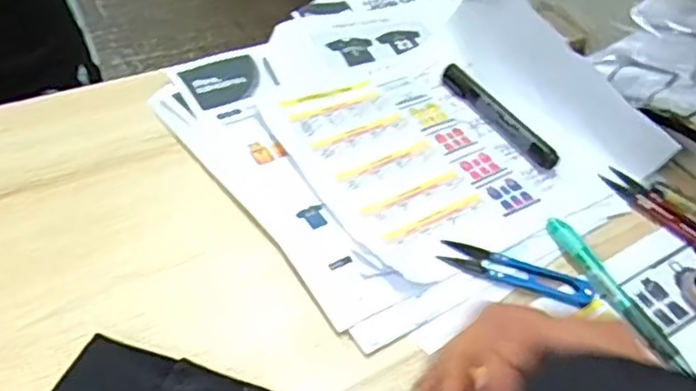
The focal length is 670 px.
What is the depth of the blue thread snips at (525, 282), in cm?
44.9
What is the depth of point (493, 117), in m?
0.537
